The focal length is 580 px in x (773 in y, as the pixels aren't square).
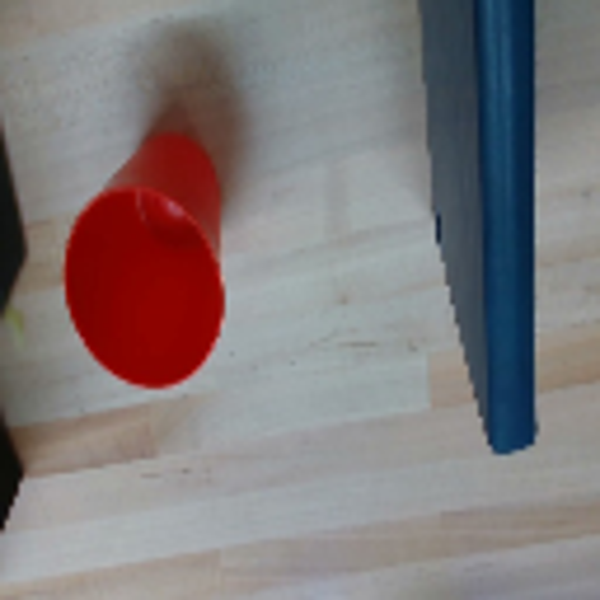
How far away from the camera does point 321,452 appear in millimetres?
401

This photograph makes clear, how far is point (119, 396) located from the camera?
38.6 centimetres

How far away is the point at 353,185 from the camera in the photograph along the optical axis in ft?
1.09

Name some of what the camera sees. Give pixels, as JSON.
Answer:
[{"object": "red cup", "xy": [147, 283]}, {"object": "book", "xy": [480, 213]}]

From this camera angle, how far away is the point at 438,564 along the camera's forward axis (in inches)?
17.10

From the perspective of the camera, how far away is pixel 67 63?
12.12 inches

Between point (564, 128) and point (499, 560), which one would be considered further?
point (499, 560)

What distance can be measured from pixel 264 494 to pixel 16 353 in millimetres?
179

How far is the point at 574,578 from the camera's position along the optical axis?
43.7cm

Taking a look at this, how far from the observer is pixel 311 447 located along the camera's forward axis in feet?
1.31

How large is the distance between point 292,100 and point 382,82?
4.8 cm

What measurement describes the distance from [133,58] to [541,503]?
34.5cm

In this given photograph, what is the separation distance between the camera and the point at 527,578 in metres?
0.44

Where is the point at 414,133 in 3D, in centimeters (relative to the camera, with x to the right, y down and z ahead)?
(6.3, -6.8, 32.0)

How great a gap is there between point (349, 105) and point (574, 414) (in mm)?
217

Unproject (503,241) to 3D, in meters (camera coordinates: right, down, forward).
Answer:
(0.068, -0.014, 0.194)
